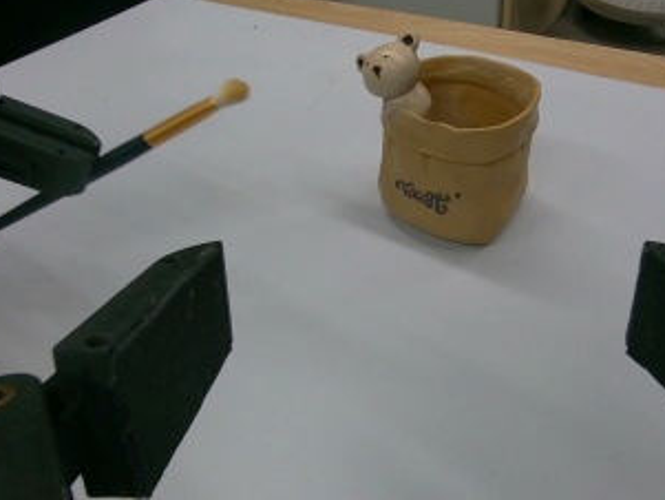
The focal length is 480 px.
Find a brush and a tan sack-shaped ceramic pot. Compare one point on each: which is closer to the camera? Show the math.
Brush: at (235, 89), depth ≈ 18.7 cm
Tan sack-shaped ceramic pot: at (456, 151), depth ≈ 21.9 cm
Comparison: 18.7 < 21.9
Answer: brush
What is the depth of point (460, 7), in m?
1.46
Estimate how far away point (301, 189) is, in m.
0.31
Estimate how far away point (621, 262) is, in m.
0.25
